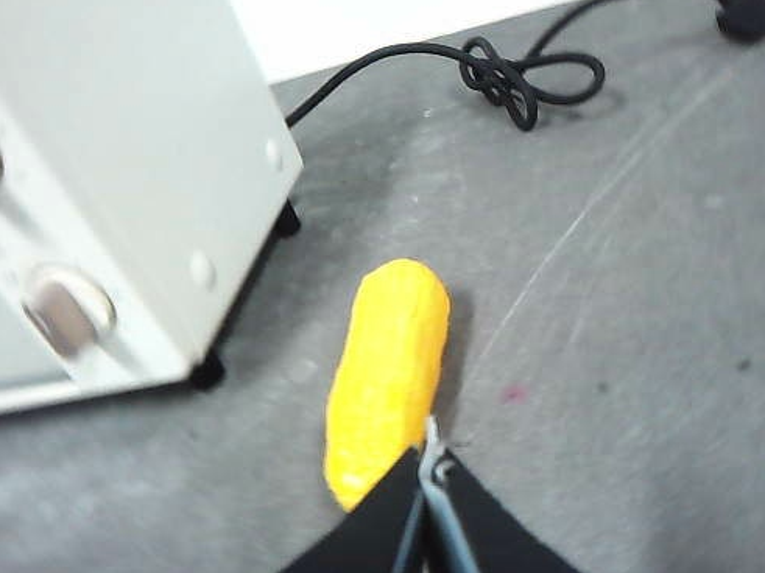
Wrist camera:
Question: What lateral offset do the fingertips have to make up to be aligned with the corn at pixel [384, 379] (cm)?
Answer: left: 1.8 cm

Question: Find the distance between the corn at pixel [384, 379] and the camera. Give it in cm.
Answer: 27.3 cm

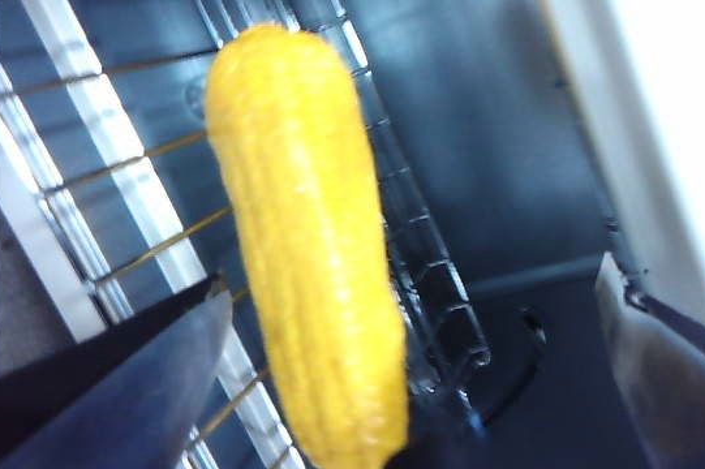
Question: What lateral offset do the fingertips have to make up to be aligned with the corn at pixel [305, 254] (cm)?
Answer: left: 2.5 cm

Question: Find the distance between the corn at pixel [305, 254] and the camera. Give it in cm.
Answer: 13.2 cm

